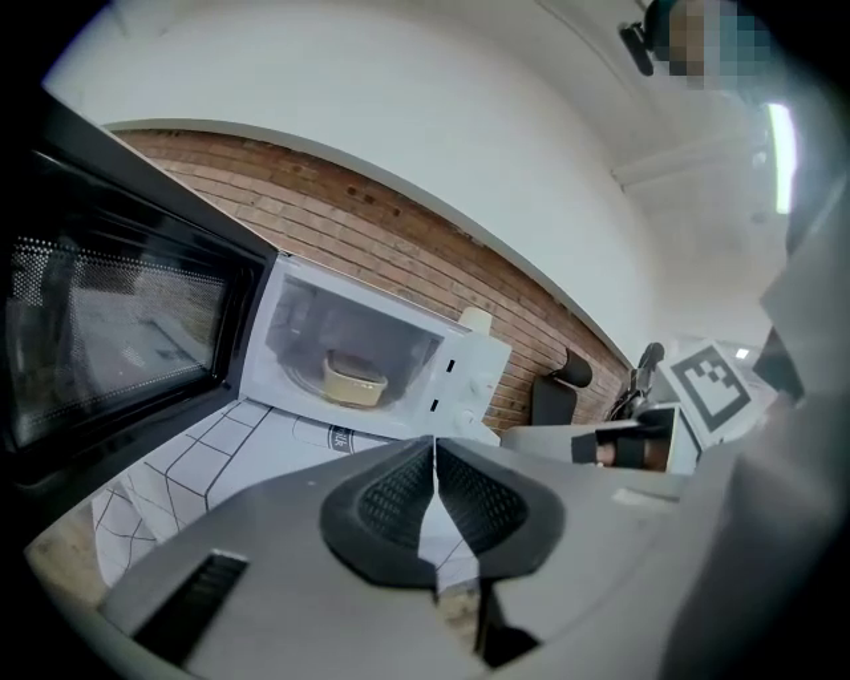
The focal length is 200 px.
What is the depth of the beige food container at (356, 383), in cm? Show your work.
Real size ~ 10.7 cm
Edge pixels: (323, 372), (383, 390)
Size in pixels = sqrt((383 - 323)**2 + (390 - 372)**2) = 63 px
Distance from the camera = focal length * real size / size in pixels = 200 * 10.7 / 63 = 34.0 cm
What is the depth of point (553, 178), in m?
0.74
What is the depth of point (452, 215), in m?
0.69
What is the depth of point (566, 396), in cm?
104.9
